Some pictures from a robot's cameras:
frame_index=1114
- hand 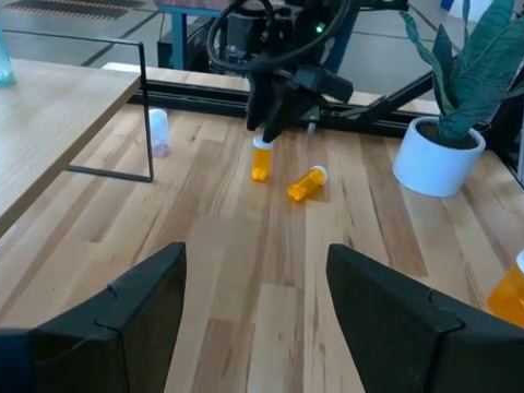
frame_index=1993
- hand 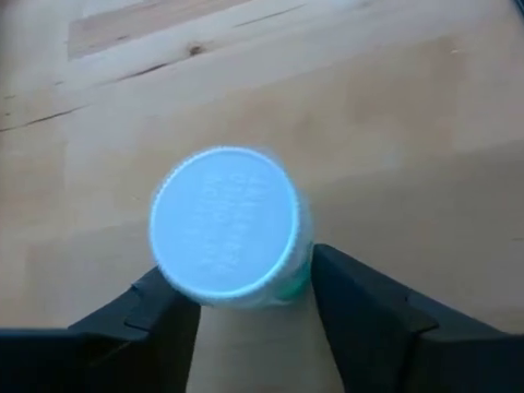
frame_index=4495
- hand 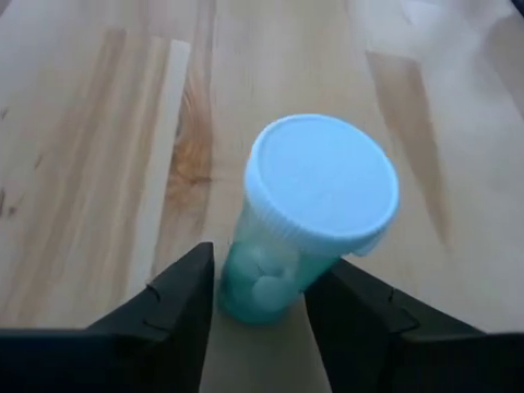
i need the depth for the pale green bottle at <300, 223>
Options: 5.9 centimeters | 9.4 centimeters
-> 5.9 centimeters
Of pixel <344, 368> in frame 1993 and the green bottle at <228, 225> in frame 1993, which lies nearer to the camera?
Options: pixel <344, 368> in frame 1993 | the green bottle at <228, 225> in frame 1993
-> the green bottle at <228, 225> in frame 1993
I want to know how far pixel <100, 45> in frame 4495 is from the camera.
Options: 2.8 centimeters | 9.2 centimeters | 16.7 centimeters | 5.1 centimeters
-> 16.7 centimeters
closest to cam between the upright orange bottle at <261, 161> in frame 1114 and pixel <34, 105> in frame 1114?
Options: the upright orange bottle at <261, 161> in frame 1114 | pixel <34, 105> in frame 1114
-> pixel <34, 105> in frame 1114
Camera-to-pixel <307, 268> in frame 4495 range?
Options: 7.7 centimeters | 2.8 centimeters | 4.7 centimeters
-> 7.7 centimeters
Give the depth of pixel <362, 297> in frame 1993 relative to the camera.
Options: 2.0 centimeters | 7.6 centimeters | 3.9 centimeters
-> 7.6 centimeters
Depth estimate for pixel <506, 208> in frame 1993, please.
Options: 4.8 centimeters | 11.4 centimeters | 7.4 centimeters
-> 11.4 centimeters
